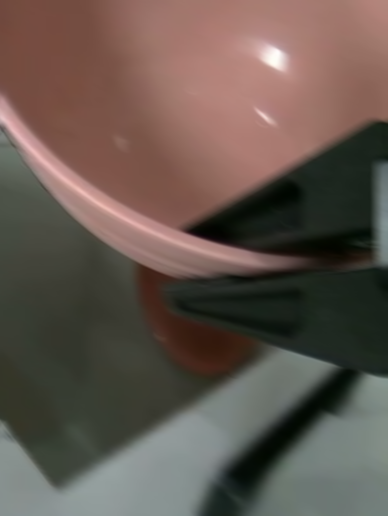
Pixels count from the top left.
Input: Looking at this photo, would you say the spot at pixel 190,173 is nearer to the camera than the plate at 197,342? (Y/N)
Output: Y.
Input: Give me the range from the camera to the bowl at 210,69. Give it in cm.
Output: 18.2 centimeters.
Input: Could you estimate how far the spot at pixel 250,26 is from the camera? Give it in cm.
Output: 18.4 centimeters.
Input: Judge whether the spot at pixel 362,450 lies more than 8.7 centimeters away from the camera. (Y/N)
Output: Y.
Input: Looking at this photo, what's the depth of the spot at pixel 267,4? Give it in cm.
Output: 18.2 centimeters.
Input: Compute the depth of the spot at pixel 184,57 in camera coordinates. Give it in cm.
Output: 18.0 centimeters.
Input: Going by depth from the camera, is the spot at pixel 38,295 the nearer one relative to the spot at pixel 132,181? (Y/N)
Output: N.
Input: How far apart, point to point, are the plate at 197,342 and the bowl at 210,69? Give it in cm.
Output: 34.3 centimeters.
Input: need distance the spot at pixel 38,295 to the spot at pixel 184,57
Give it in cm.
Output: 44.7 centimeters.
